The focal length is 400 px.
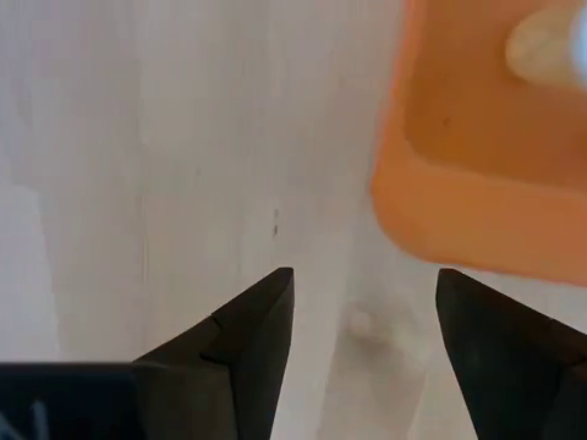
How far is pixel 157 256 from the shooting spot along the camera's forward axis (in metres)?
0.189

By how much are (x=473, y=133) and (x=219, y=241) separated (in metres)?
0.116

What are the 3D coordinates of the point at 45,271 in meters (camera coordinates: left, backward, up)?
(0.120, -0.202, -0.025)

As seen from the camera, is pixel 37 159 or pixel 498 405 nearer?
pixel 498 405

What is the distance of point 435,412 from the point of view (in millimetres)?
193

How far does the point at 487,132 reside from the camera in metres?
0.146

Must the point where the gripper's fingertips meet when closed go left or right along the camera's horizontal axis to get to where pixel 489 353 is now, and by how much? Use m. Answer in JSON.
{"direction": "right", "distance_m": 0.020}

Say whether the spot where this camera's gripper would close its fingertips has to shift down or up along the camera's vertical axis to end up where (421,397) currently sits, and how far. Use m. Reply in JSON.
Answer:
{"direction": "down", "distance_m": 0.069}

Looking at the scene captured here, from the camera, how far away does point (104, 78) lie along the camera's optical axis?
16.5 centimetres

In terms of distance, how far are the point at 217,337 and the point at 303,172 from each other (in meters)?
0.104

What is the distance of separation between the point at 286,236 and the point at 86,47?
0.357 feet

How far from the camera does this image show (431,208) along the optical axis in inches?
6.20

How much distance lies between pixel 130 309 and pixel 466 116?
177 millimetres

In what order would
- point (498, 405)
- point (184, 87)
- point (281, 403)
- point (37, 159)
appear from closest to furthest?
point (498, 405)
point (184, 87)
point (37, 159)
point (281, 403)

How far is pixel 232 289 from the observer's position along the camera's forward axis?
0.617 feet

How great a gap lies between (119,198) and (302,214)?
3.22 inches

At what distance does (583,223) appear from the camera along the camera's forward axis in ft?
0.490

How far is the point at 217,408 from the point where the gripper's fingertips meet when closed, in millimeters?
56

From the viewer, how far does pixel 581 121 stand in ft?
0.454

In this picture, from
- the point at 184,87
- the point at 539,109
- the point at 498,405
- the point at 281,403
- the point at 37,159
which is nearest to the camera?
the point at 498,405

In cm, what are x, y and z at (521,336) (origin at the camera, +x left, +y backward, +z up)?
(-4.0, -6.6, -2.1)

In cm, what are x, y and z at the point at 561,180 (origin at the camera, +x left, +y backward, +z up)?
(-10.6, -14.6, 1.6)

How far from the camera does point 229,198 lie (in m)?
0.173

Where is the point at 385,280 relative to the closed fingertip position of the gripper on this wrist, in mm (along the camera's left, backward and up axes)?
(-21, -65, -7)

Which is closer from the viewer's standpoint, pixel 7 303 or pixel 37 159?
pixel 37 159

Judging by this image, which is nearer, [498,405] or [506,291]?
[498,405]

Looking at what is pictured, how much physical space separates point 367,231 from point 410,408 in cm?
9.9
